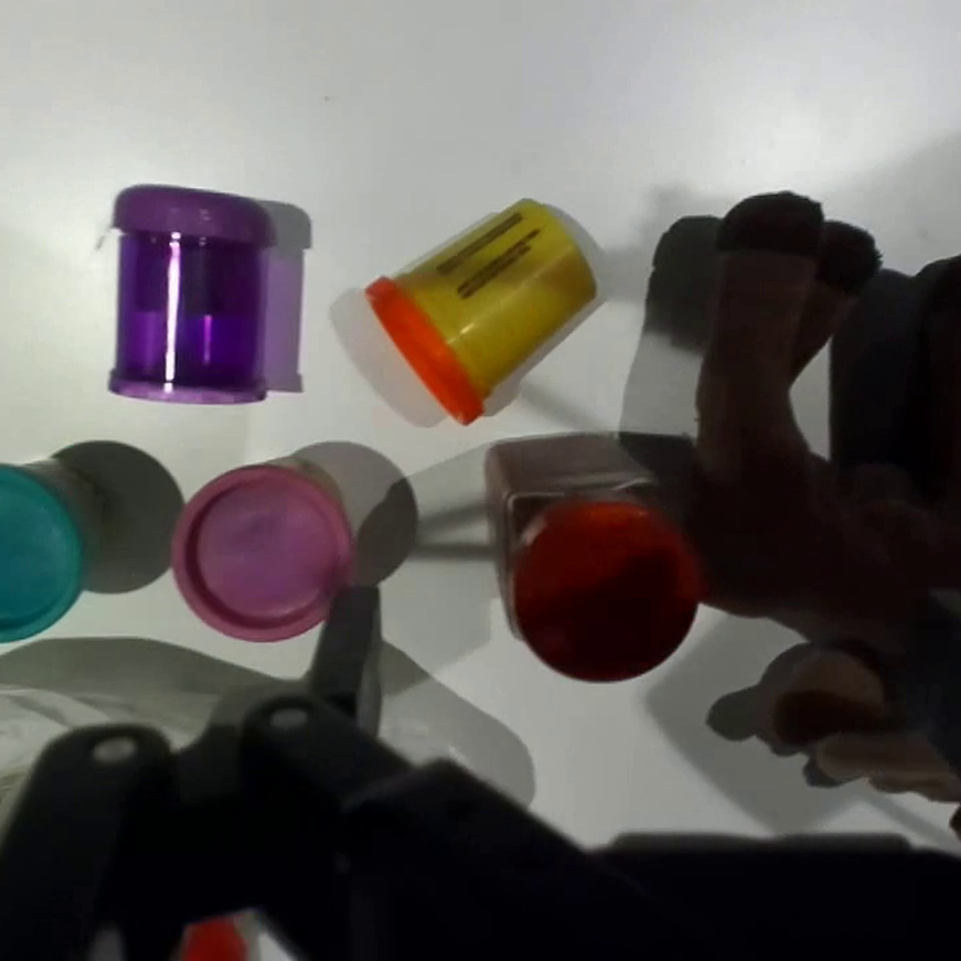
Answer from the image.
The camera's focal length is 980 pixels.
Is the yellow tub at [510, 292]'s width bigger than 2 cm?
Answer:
Yes.
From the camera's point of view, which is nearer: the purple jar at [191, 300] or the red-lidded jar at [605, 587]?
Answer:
The red-lidded jar.
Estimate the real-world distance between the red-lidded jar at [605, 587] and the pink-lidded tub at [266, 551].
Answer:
About 10 cm.
